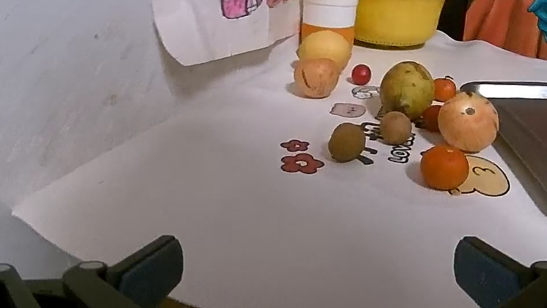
- Tell me how wide the small greenish-brown fruit at (348, 141) is.
- Approximately 2.7 cm.
- What's the straight distance from the small greenish-brown fruit at (348, 141) over to the spotted tan round fruit at (469, 120)?
- Approximately 10.1 cm.
- How much distance separates the camera from the small greenish-brown fruit at (348, 141)?
- Approximately 30.9 cm.
- What is the distance between the camera and the spotted tan round fruit at (469, 120)?
- Approximately 32.5 cm.
